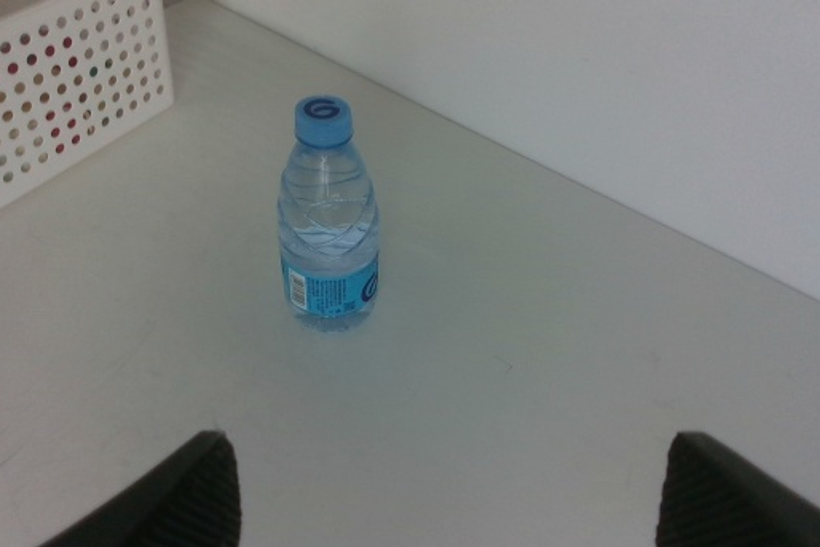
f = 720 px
Would a ruler show the bottle as wider than 88 millimeters?
a. No
b. Yes
Answer:
a.
Estimate how far from the lens the bottle is.
a. 798 millimeters
b. 2780 millimeters
c. 427 millimeters
d. 1489 millimeters
Answer:
c.
